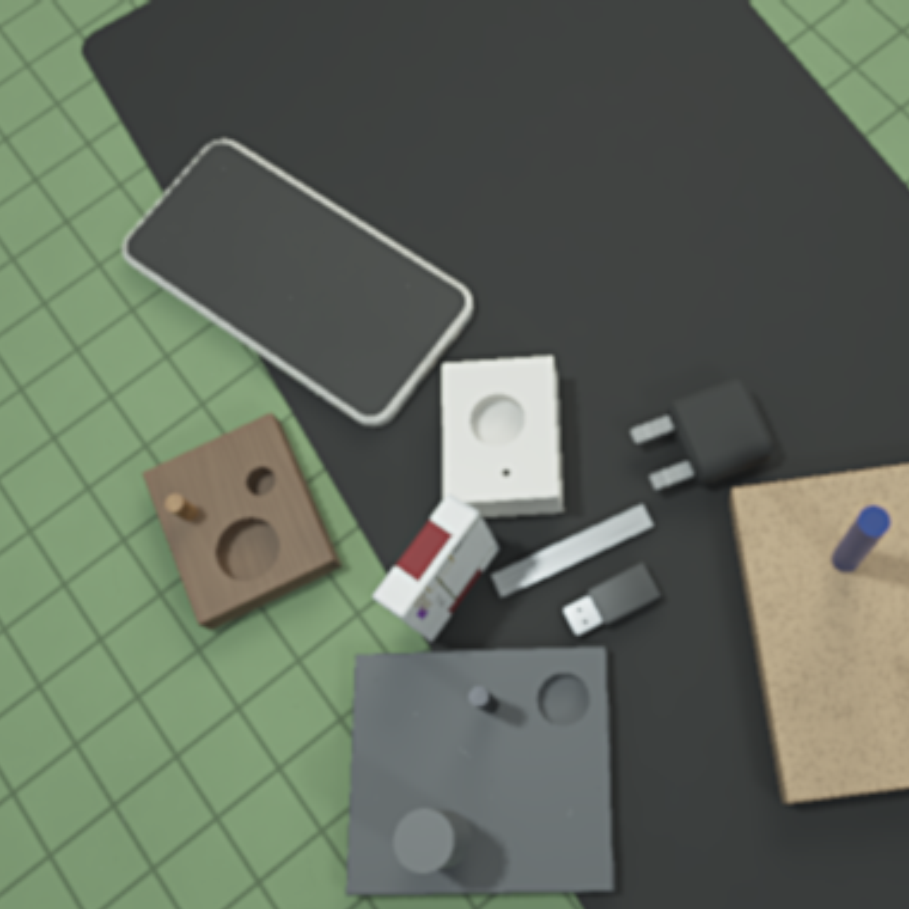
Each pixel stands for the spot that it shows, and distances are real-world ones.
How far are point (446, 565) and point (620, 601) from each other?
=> 3.1 in
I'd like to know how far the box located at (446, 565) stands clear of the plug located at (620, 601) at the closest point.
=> 1.5 in
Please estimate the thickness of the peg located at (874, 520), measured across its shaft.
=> 0.4 in
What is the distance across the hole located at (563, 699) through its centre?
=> 0.8 in
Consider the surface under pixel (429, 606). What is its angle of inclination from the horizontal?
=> 90°
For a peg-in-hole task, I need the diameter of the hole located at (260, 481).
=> 0.5 in
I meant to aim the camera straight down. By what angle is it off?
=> 20°
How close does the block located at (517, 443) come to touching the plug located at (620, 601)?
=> 1.4 in
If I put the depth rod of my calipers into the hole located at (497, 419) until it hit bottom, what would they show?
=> 0.3 in
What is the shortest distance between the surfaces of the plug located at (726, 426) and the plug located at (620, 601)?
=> 1.2 in
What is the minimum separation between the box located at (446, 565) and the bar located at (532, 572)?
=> 0.2 in
